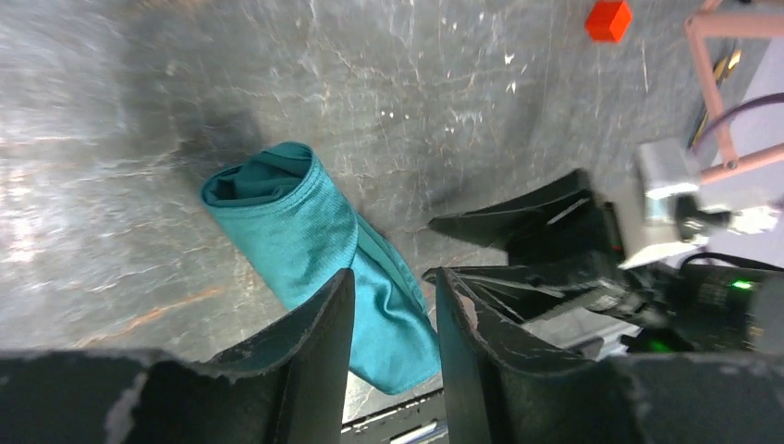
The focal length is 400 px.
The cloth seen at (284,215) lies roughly 7.6 centimetres from the fingertips.
